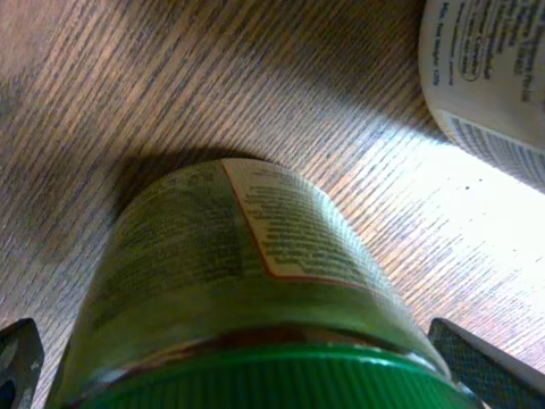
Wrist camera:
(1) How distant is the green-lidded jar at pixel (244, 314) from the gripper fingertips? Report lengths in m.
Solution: Roughly 0.057 m
